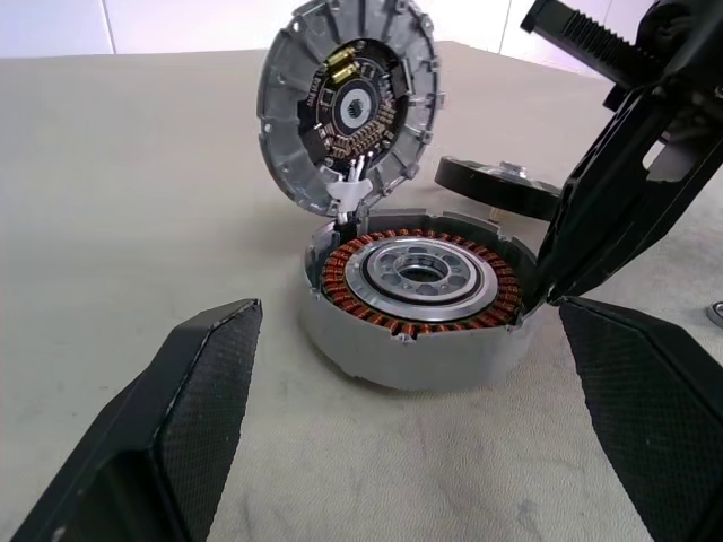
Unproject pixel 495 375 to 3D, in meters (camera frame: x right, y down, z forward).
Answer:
(0.044, 0.033, 0.146)

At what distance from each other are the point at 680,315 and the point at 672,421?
0.145 metres

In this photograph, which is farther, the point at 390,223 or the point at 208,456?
the point at 390,223

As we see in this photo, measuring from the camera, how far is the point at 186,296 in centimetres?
17.5

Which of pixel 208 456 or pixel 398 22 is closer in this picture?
pixel 208 456

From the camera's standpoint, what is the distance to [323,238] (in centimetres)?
17.7

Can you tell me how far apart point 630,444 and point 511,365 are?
2.93 inches

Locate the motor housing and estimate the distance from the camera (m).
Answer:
[421, 296], 0.152 m

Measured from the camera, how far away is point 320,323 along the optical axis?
150mm

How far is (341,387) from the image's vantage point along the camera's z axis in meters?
0.145

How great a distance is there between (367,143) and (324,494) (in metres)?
0.129

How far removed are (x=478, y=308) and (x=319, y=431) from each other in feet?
0.211

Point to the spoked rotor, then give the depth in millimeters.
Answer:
[497, 188], 217 millimeters

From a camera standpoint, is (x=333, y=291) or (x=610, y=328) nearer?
(x=610, y=328)

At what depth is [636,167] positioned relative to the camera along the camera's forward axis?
13.7 centimetres

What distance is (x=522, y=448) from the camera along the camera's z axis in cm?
13.0

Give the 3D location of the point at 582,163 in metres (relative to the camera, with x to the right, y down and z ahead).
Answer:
(0.076, -0.039, 0.154)

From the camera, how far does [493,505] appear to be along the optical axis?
115mm

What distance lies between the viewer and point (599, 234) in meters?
0.146
